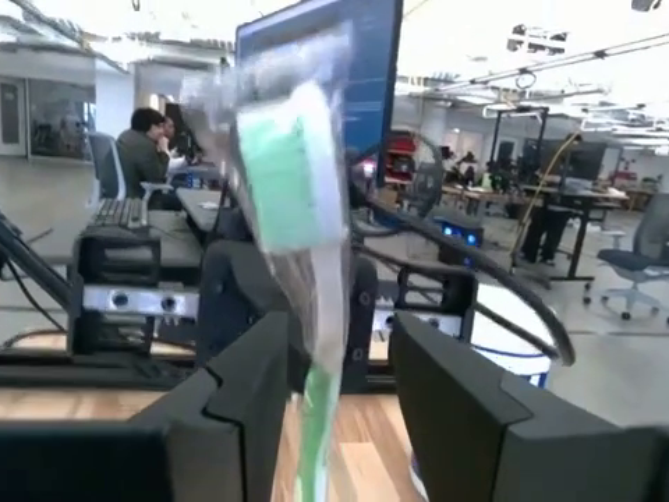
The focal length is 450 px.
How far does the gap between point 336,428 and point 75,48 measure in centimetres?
552.3

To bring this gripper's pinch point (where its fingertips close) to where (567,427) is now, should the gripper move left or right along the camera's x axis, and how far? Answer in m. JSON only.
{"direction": "right", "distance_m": 0.028}

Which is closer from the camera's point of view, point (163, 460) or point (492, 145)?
point (163, 460)

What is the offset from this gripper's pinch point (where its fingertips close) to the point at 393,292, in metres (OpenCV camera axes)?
(0.027, 0.001, 0.113)

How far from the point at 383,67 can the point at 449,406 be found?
2.983ft

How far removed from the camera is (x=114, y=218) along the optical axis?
111.8 cm

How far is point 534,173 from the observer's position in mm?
5082

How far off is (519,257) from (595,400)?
268.6cm

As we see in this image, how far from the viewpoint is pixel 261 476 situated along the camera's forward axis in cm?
7.3

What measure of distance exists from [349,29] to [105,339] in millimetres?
934

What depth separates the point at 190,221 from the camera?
1.26 m

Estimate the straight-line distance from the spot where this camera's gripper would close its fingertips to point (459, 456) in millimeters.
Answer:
44

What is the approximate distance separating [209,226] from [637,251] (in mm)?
4397

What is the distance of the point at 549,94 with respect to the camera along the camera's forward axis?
5.36 metres

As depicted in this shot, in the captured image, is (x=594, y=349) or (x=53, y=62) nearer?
(x=594, y=349)

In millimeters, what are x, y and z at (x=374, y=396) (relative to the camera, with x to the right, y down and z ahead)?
(55, 208, 655)

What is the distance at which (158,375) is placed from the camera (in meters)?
0.58

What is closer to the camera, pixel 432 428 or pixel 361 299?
pixel 432 428

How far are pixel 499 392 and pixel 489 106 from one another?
5.89 metres

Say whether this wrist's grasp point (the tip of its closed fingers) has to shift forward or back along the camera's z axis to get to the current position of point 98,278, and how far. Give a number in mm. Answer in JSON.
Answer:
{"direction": "forward", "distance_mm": 83}

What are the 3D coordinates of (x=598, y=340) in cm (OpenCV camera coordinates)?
(197.0, 67.5, 355.7)

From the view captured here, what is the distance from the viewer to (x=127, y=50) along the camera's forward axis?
15.749ft

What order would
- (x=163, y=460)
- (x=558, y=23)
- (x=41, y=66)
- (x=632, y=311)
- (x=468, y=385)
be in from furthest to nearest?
1. (x=558, y=23)
2. (x=41, y=66)
3. (x=632, y=311)
4. (x=468, y=385)
5. (x=163, y=460)

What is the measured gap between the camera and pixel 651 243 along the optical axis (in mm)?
4185

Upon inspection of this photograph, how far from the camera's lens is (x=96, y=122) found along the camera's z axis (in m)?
4.88

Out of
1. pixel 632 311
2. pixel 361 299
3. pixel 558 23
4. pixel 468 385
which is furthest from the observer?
pixel 558 23

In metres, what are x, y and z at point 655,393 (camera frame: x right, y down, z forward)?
(1.891, 0.846, 2.829)
